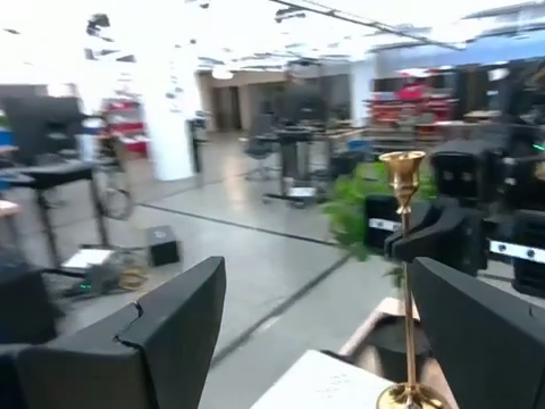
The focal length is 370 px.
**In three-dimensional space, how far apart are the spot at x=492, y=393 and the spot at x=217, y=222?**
4.35 metres

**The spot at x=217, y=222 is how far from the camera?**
4.36 metres

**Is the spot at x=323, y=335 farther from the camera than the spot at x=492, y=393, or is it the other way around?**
The spot at x=323, y=335

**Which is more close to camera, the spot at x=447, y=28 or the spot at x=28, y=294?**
The spot at x=28, y=294

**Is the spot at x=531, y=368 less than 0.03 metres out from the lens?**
No

